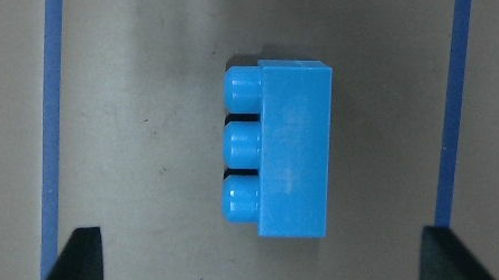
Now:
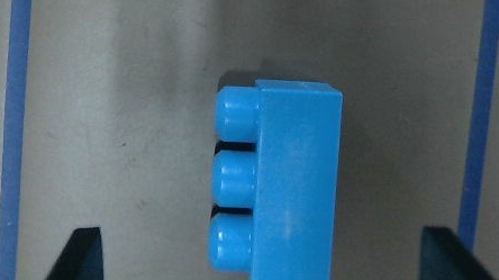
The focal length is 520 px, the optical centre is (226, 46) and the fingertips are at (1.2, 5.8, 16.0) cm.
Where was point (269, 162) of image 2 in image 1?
[271, 129]
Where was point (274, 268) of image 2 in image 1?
[278, 218]
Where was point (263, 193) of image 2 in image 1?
[267, 155]
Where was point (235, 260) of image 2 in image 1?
[245, 213]
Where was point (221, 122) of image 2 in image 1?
[230, 97]
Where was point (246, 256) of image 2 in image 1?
[254, 210]
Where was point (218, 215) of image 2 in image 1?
[229, 176]
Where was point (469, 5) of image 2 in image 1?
out of view
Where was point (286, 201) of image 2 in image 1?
[286, 161]
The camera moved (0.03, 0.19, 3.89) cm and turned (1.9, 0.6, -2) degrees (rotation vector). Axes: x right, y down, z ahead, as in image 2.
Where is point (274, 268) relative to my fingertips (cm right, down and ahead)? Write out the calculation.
Match in image 1: (278, 218)
Lens distortion: small
Corrected for the turn = (278, 218) rotated by (-1.9, -0.6, 2) degrees = (267, 239)
Shift in y = 239 - 268 = -29 px
Pixels from centre = 239 - 46 = 193 px
Depth = (focal length · move down - pixels from centre · move ahead) / shift = (520 · 0.19 - 193 · 3.89) / (-29) = (98.8 - 750.77) / (-29) = -651.97 / (-29) = 22.5 cm
Right of the camera = (x - centre x) · depth / focal length = (274 - 226) · 22.5 / 520 = 2.1 cm
Down from the camera = (y - centre y) · depth / focal length = (268 - 46) · 22.5 / 520 = 9.6 cm
Offset = (right, down, depth) - fingertips = (2.1, 9.6, 22.5) - (1.2, 5.8, 16.0) = (0.9, 3.8, 6.5) cm
If I closed now, would that point be between the fingertips? no
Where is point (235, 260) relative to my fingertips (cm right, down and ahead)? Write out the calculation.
Match in image 1: (245, 213)
Lens distortion: small
Corrected for the turn = (245, 213) rotated by (-1.9, -0.6, 2) degrees = (234, 233)
Shift in y = 233 - 260 = -27 px
Pixels from centre = 233 - 46 = 187 px
Depth = (focal length · move down - pixels from centre · move ahead) / shift = (520 · 0.19 - 187 · 3.89) / (-27) = (98.8 - 727.43) / (-27) = -628.63 / (-27) = 23.3 cm
Right of the camera = (x - centre x) · depth / focal length = (235 - 226) · 23.3 / 520 = 0.4 cm
Down from the camera = (y - centre y) · depth / focal length = (260 - 46) · 23.3 / 520 = 9.6 cm
Offset = (right, down, depth) - fingertips = (0.4, 9.6, 23.3) - (1.2, 5.8, 16.0) = (-0.8, 3.8, 7.3) cm
If I closed now, would that point be between the fingertips? no
